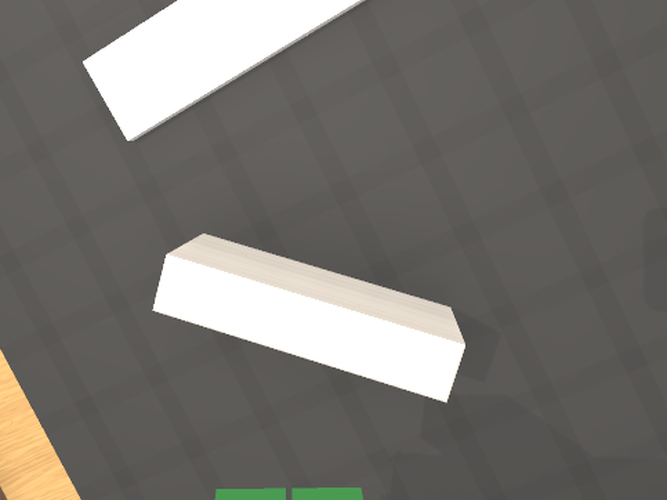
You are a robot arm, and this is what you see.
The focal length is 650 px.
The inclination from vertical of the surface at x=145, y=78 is 90°.
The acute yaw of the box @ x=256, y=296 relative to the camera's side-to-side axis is 16°.
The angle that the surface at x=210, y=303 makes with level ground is 0°.
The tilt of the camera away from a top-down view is 11°.
